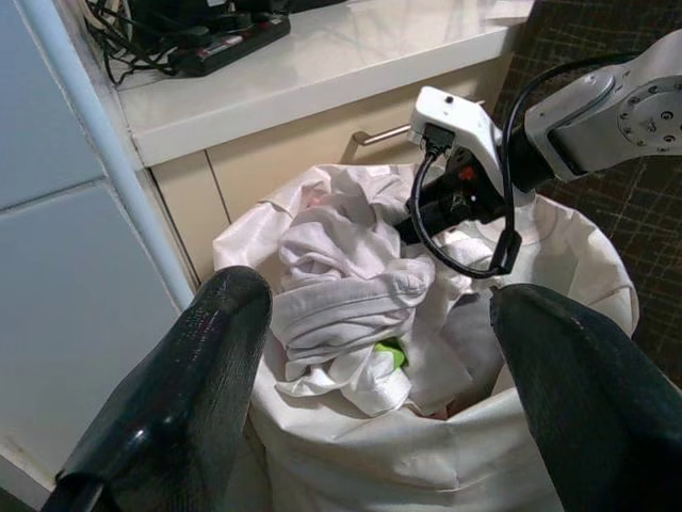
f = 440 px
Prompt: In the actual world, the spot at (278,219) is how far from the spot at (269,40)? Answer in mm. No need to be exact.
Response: 360

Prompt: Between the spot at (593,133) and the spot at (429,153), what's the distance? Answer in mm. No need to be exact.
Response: 101

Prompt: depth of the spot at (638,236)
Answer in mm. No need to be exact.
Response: 480

